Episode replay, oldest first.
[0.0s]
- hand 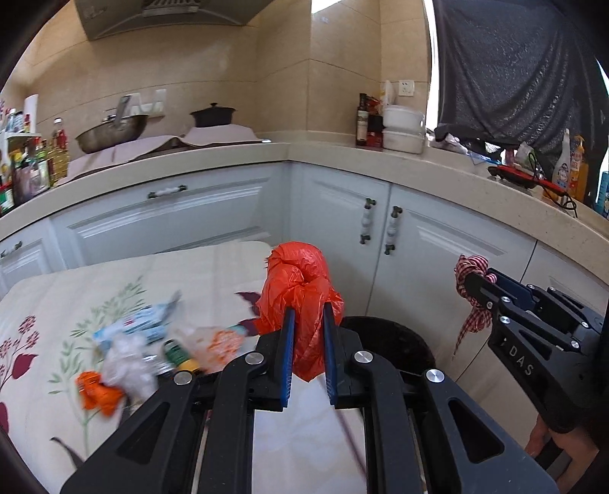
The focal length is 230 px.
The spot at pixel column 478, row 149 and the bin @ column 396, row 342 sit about 785 millimeters from each other.
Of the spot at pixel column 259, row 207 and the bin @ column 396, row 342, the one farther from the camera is the spot at pixel column 259, row 207.
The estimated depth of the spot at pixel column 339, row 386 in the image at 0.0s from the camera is 67 millimeters.
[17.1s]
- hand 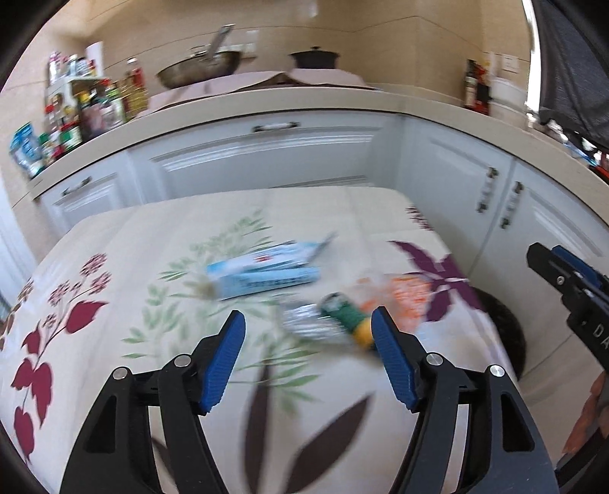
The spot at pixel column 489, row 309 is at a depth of 404 millimeters.
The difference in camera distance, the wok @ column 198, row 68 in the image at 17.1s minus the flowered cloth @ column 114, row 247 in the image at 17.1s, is 203 millimeters.
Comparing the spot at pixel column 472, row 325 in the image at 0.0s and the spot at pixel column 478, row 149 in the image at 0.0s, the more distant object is the spot at pixel column 478, row 149 in the image at 0.0s.
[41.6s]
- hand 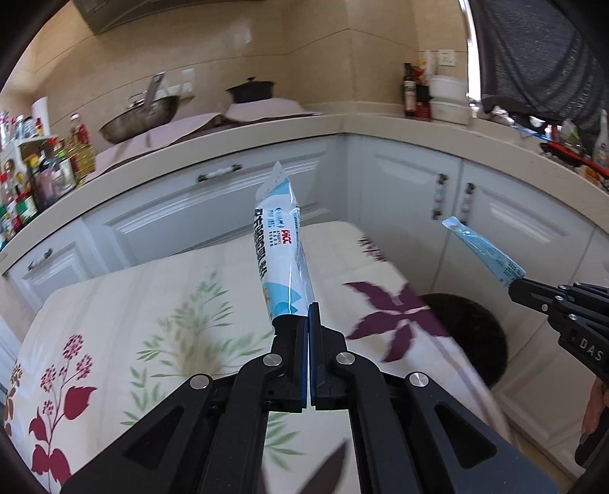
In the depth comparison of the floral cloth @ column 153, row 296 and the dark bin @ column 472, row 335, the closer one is the floral cloth.
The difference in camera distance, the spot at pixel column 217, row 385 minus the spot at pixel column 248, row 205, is -555 millimeters.
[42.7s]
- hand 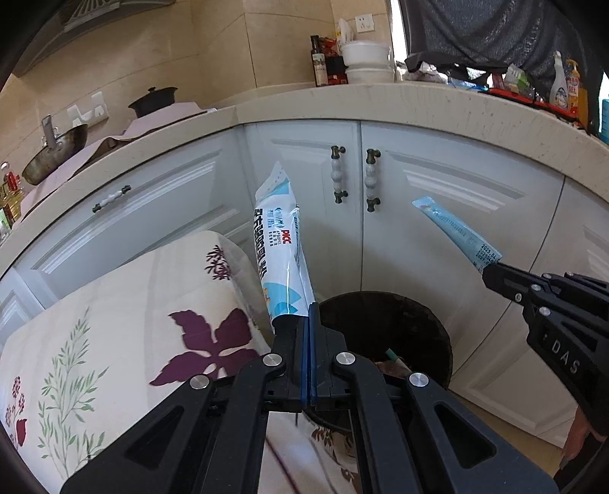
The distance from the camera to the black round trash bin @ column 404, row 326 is 411 millimeters.
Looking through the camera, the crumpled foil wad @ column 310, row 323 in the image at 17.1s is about 169 millimeters away.
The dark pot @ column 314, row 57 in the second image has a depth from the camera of 618 millimeters.
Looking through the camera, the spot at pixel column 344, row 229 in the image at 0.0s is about 649 millimeters away.
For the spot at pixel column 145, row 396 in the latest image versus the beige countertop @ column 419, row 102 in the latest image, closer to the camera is the spot at pixel column 145, row 396 in the latest image.
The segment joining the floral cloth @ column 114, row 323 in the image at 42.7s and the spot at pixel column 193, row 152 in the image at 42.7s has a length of 488 millimeters.
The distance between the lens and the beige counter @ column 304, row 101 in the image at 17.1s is 493 millimeters.
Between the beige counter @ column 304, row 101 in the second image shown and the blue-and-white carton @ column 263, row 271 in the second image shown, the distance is 494 millimeters.
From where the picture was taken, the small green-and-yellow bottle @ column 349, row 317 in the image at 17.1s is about 166 millimeters away.
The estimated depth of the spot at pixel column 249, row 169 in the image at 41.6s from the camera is 577 millimeters.
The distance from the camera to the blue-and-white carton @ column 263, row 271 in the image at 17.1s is 206 millimeters.
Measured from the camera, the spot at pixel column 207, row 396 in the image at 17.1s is 63 millimeters away.
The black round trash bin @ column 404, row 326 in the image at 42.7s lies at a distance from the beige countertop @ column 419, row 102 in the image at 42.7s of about 386 millimeters.
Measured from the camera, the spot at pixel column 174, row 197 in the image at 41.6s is 499 millimeters away.
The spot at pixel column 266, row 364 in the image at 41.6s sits 74 millimeters from the camera.
